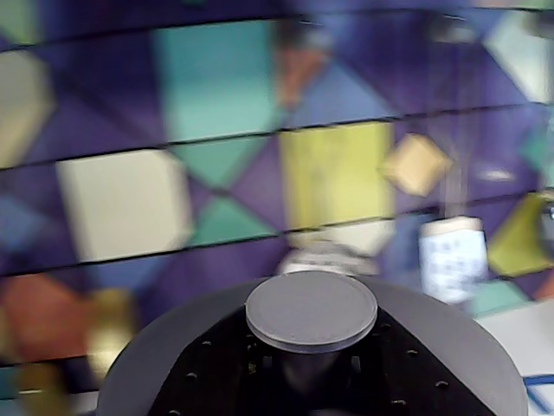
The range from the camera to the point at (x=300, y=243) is 323 millimetres.
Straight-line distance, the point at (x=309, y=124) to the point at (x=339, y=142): 21 millimetres.
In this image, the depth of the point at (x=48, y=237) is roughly 281 millimetres.
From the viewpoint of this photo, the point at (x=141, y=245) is 296 millimetres away.
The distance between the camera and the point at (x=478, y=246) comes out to 353 millimetres.
